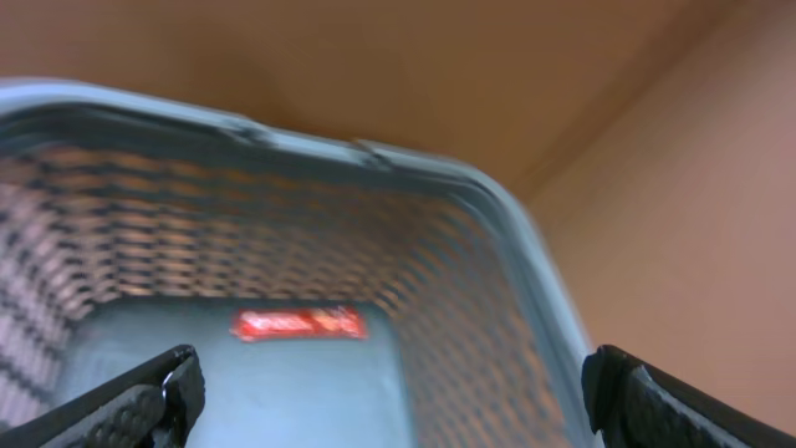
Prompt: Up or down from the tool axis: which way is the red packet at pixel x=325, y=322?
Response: Down.

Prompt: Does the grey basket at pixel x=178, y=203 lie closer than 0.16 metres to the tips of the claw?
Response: No.

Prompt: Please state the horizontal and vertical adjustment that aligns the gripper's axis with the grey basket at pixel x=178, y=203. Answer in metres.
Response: 0.181 metres to the left, 0.058 metres down.

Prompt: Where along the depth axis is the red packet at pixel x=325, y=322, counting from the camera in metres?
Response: Approximately 0.504 metres.

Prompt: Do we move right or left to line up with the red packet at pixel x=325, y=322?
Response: Left.

